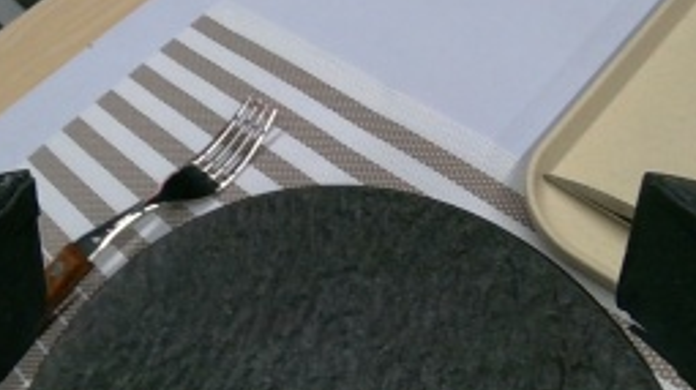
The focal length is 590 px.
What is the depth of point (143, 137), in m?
0.29
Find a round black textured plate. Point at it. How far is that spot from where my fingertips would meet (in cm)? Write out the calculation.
Where the fingertips would meet: pixel (339, 230), depth ≈ 11.4 cm
Round black textured plate: pixel (339, 361), depth ≈ 20.4 cm
Ahead = object depth − fingertip depth = 20.4 − 11.4 = 9.0 cm
Right of the fingertips ≈ 0.8 cm
Down from the fingertips ≈ 5.1 cm
Distance = √(ahead² + right² + down²) = √(9.0² + 0.8² + 5.1²) = 10.4 cm
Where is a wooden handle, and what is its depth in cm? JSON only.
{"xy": [69, 265], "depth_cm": 23.1}
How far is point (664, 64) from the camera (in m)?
0.25
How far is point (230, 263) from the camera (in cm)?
22.4
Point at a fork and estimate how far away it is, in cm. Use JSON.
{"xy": [214, 167], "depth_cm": 27.1}
